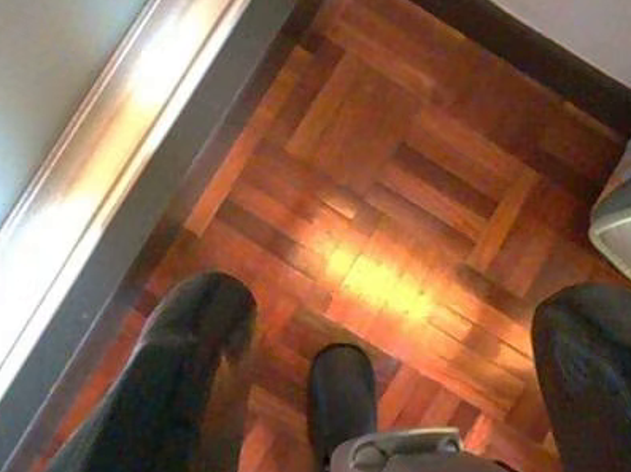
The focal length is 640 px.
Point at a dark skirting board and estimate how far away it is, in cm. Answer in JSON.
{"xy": [504, 32], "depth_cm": 67.1}
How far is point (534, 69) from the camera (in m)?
0.68
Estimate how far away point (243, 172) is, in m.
0.66
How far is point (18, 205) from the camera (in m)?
0.48
